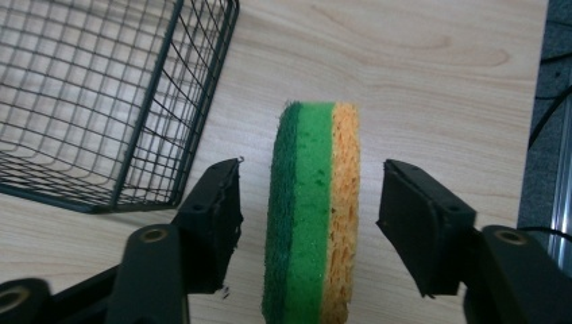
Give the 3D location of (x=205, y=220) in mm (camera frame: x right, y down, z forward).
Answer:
(-19, 14, 71)

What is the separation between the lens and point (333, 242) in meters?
0.092

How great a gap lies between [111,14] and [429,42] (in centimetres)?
22.2

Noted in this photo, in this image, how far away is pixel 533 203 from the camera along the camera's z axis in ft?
2.515

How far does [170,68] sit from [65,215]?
11.6 cm

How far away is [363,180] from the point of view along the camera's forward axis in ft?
0.619

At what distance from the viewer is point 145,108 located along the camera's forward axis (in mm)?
118

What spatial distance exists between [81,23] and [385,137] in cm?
22.3

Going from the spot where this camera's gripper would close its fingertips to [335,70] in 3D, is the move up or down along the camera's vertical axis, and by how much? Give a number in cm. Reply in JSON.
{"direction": "up", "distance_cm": 7.0}

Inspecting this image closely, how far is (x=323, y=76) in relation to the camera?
0.197 meters

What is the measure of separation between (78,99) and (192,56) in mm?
81

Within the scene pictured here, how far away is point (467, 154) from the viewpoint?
191mm

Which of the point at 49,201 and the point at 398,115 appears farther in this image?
the point at 398,115

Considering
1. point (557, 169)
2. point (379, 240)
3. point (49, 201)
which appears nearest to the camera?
point (49, 201)

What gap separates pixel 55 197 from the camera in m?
0.110

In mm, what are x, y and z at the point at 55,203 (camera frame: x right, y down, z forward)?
(-86, 15, 109)

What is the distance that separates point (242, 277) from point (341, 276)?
0.339 feet

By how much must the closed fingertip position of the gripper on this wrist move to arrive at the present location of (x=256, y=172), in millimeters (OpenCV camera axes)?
(-27, -2, 76)

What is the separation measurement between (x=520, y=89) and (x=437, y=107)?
2.30 inches

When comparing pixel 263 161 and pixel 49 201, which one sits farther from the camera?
pixel 263 161

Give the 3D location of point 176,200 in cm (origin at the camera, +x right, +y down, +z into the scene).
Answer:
(-6.8, 2.4, 18.2)

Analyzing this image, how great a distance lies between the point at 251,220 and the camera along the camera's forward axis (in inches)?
7.26

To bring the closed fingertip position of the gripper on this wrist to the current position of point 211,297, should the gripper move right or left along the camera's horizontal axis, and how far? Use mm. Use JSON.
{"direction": "left", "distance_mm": 54}

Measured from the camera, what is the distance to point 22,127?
191 mm

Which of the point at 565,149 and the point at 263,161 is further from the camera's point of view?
the point at 565,149

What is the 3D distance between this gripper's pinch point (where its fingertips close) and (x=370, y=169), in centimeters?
9.0

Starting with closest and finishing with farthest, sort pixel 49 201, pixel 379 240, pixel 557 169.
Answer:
pixel 49 201 < pixel 379 240 < pixel 557 169
